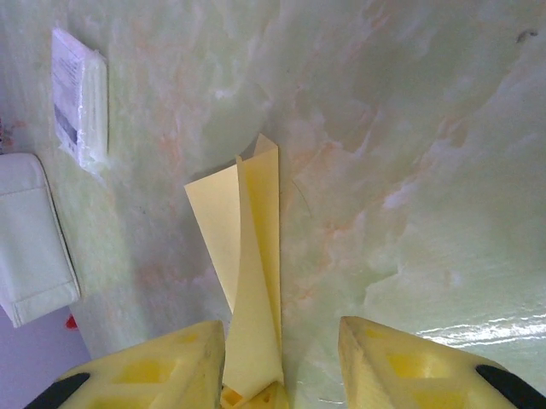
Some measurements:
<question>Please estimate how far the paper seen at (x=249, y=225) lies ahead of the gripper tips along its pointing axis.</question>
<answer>about 0.088 m</answer>
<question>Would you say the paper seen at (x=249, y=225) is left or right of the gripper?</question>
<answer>left</answer>
